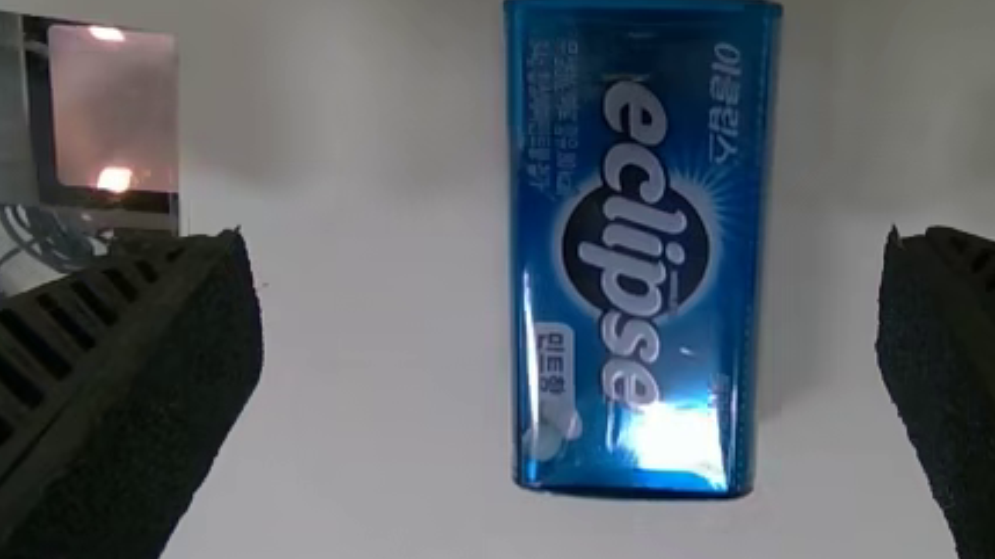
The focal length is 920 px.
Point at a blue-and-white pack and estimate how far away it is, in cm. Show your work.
Pixel: (641, 96)
Endpoints: (511, 245), (759, 245)
Apparent span = 759 - 511 = 248 px
Real span ~ 3.7 cm
Distance from the camera = focal length * real span / apparent span = 920 * 3.7 / 248 = 13.7 cm
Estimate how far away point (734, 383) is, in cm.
13.9
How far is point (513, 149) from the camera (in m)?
0.134
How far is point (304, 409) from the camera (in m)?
0.173
